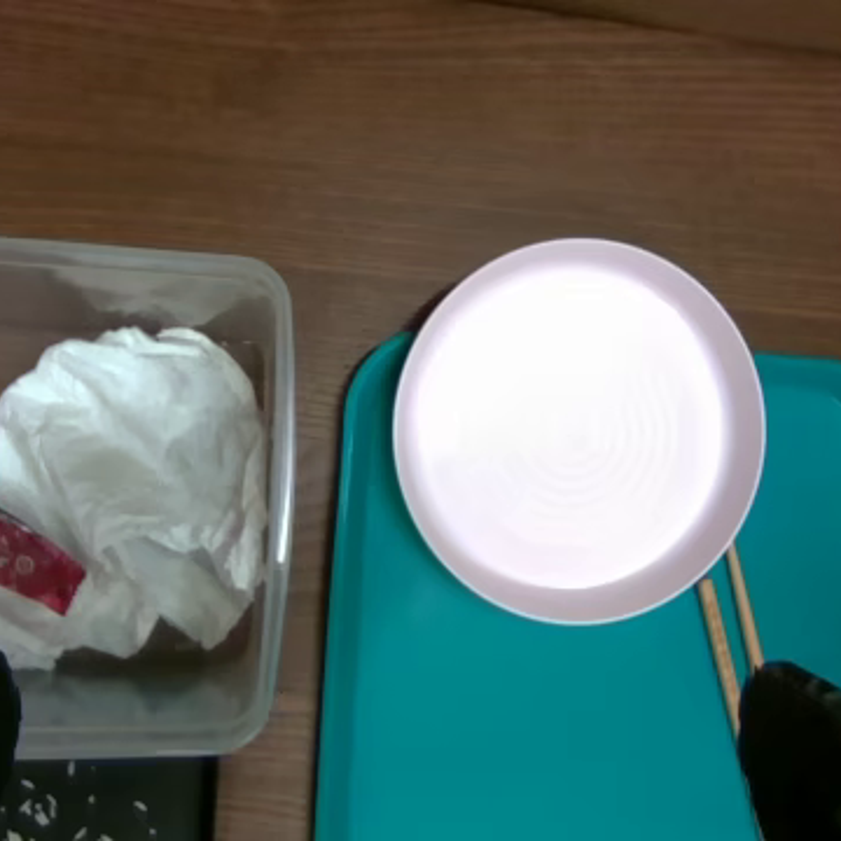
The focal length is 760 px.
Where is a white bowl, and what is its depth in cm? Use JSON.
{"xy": [580, 407], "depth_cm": 39.0}
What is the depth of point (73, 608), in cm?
34.3
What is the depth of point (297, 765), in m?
0.36
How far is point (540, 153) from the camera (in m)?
0.42
